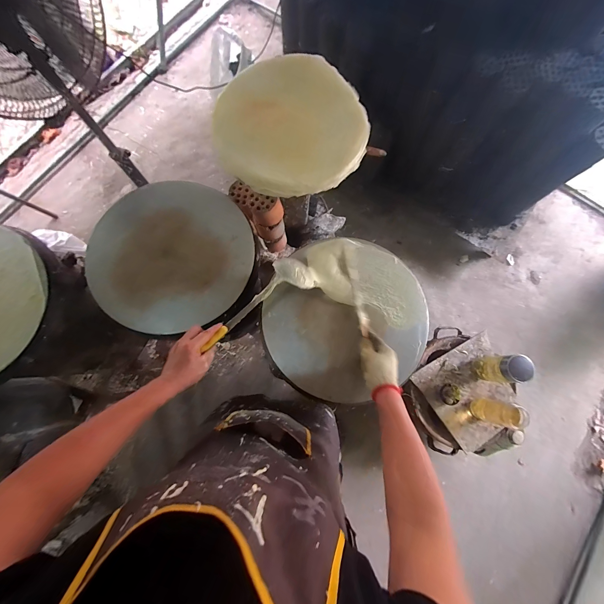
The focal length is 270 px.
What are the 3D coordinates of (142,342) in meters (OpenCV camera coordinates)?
(-0.609, 0.158, 1.071)

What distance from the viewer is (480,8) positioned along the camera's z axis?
34.90 inches

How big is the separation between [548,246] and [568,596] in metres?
1.784

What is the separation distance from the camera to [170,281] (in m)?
0.672

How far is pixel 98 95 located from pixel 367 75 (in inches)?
82.64

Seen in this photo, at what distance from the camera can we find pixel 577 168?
3.367 feet

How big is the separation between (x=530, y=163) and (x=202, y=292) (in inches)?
54.24

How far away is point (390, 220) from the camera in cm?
151.1

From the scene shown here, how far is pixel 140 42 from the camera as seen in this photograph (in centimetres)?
202.7

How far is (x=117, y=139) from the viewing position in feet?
6.350

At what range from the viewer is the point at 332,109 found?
0.752 meters

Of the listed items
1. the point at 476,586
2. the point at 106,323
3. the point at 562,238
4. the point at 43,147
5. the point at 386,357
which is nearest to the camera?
the point at 386,357

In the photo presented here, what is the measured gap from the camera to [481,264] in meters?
1.537

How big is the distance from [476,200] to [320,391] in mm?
1308

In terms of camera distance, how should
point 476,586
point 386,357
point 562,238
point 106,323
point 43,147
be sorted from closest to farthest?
point 386,357 < point 106,323 < point 476,586 < point 562,238 < point 43,147

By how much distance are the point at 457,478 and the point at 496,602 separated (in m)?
0.584

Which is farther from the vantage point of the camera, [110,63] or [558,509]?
[110,63]

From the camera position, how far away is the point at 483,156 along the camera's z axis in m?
1.142

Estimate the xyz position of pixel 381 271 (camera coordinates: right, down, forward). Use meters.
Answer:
(0.198, -0.075, 0.668)

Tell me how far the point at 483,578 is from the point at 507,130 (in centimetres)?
198.8

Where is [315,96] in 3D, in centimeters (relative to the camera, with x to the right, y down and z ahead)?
(3.8, -56.4, 75.4)

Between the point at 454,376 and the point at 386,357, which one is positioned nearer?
the point at 386,357
